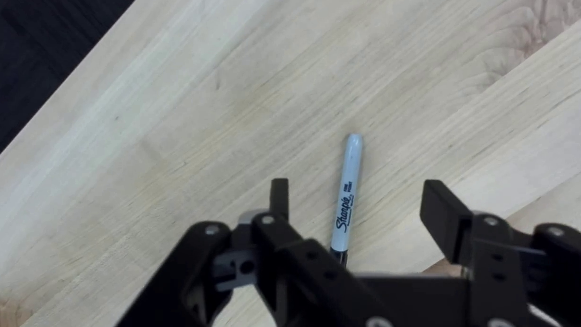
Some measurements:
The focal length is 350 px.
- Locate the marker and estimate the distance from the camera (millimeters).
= (346, 194), 241 millimetres
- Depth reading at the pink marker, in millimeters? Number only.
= Not visible
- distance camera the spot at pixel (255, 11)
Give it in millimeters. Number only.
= 227
